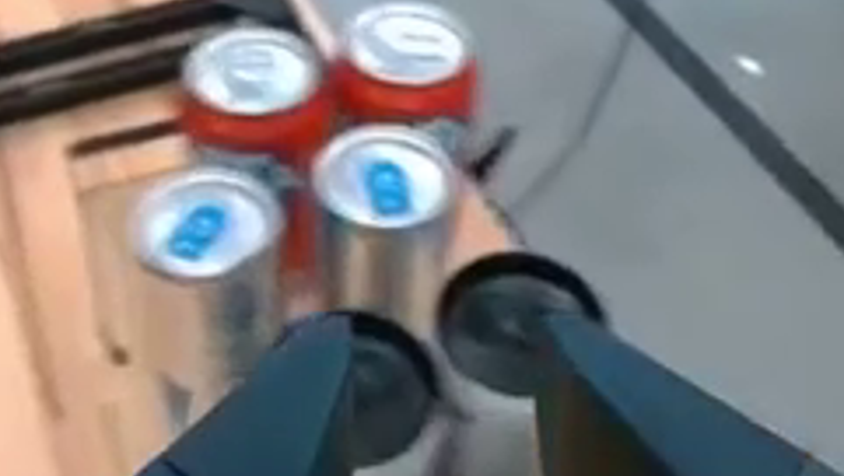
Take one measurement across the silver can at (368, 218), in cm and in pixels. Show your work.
Physical size ≈ 4.9 cm
Endpoints: (319, 209), (450, 235)
Size in pixels = sqrt((450 - 319)^2 + (235 - 209)^2) = 134 px
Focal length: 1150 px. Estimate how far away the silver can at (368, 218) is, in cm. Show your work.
Depth = focal length * physical size / size in pixels = 1150 * 4.9 / 134 = 42.1 cm
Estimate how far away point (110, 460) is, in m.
0.650
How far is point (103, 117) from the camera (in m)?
0.845
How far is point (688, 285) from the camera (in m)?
1.831
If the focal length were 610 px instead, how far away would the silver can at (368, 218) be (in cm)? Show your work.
Depth = focal length * physical size / size in pixels = 610 * 4.9 / 134 = 22.3 cm
